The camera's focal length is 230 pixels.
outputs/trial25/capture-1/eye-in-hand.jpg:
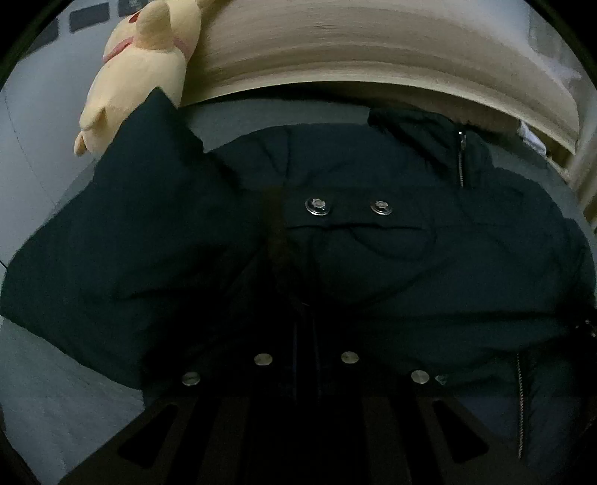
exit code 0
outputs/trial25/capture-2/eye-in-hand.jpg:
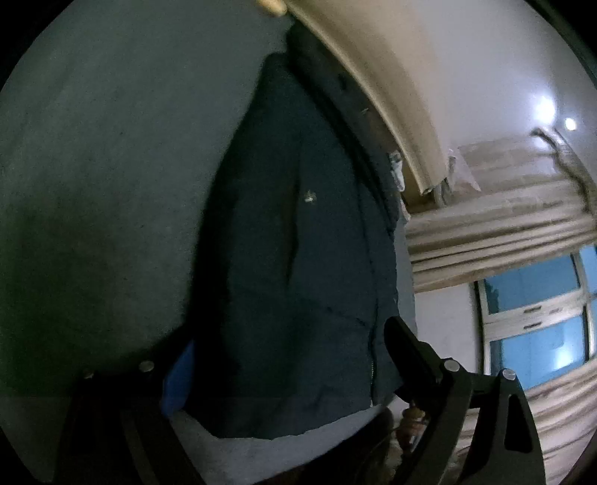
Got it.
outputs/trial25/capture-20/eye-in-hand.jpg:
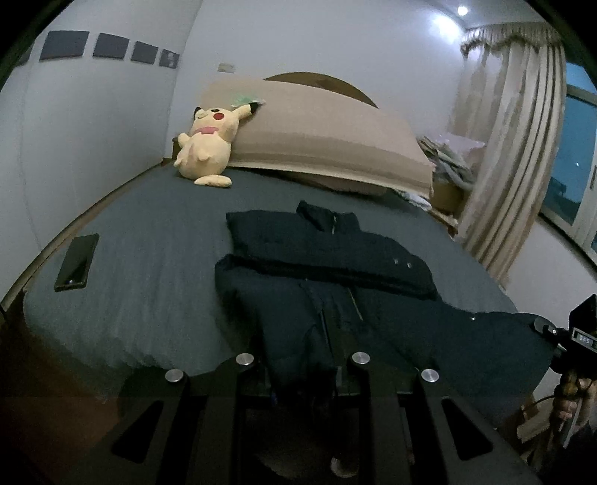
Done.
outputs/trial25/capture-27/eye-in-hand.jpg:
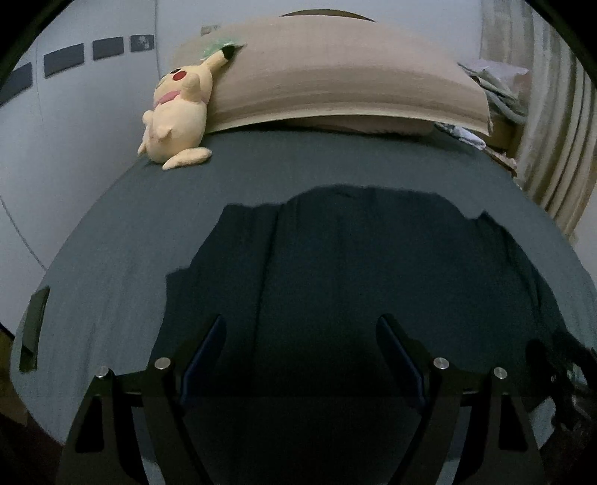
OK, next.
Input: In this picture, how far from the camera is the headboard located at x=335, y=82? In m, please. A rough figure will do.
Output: roughly 0.48 m
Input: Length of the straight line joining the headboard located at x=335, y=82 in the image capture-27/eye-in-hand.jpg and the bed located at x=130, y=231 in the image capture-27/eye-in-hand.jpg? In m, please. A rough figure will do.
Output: roughly 0.60 m
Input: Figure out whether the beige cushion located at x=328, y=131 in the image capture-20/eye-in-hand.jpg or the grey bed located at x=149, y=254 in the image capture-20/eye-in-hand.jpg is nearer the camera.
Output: the grey bed
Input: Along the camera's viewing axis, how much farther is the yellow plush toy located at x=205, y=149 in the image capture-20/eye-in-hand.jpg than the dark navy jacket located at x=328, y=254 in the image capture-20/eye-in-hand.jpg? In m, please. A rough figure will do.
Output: roughly 0.24 m
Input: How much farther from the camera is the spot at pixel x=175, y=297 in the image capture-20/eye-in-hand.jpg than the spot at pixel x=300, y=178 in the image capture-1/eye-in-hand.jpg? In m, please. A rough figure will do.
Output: 0.15 m
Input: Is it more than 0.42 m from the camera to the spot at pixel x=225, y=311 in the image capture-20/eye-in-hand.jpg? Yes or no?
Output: no
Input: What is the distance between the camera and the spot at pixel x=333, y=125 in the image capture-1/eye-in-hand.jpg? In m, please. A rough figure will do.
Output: roughly 0.21 m
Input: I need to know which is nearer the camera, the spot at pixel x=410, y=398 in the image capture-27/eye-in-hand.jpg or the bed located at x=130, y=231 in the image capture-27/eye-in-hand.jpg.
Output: the spot at pixel x=410, y=398 in the image capture-27/eye-in-hand.jpg
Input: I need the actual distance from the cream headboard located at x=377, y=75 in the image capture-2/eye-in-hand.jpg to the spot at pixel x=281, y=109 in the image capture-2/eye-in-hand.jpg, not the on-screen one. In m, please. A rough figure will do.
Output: roughly 0.59 m
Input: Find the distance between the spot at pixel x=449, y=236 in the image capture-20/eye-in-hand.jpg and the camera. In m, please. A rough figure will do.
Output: roughly 1.00 m
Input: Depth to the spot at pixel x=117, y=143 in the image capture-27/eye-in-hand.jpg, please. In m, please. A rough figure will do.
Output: roughly 0.85 m
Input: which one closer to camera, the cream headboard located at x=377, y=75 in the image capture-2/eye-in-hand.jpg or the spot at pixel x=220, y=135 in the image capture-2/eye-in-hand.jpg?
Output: the spot at pixel x=220, y=135 in the image capture-2/eye-in-hand.jpg
